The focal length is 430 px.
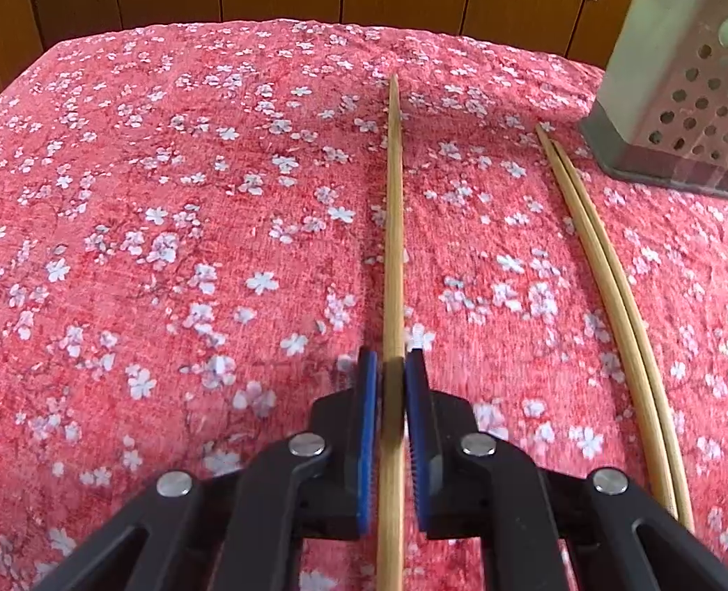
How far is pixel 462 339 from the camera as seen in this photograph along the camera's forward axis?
0.141 m

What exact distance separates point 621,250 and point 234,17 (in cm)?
135.4

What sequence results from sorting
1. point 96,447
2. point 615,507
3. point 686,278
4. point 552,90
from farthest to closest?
point 552,90 → point 686,278 → point 96,447 → point 615,507

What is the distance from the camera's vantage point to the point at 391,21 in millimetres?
1116

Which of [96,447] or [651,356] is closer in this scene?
[96,447]

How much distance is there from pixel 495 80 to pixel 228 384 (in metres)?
0.245

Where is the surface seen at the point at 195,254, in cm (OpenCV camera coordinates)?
(-6.4, -1.5, 15.4)

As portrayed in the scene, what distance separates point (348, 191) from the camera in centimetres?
17.8

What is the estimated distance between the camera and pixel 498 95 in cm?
23.7

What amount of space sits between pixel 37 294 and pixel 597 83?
0.376 metres

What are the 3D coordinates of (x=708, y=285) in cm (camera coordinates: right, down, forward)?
(16.9, -0.1, 16.1)

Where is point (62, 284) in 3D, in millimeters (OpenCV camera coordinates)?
(-122, -2, 141)

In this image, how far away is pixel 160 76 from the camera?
0.756ft

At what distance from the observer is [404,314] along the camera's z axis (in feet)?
0.477

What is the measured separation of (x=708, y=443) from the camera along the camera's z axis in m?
0.117

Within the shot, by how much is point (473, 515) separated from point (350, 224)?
0.124 metres

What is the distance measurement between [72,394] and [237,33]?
27.2cm

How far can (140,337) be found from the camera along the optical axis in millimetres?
133

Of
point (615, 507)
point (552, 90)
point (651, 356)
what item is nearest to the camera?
point (615, 507)

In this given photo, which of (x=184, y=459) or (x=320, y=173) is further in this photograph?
(x=320, y=173)

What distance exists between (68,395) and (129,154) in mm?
126

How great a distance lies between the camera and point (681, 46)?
0.129 meters
